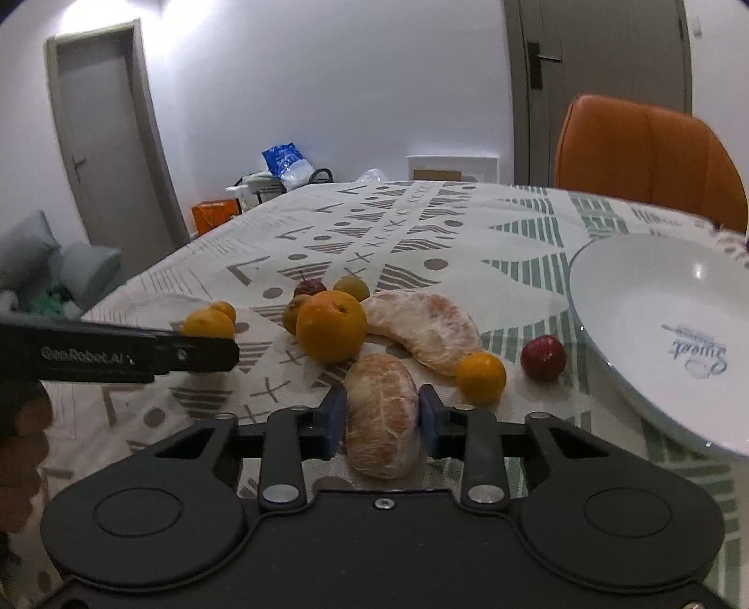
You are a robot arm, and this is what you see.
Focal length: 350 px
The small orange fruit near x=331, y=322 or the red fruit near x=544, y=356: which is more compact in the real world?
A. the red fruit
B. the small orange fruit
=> A
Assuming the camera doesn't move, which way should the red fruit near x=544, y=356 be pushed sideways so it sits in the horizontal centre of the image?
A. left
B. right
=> A
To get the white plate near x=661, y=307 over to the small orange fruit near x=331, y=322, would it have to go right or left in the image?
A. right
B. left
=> B
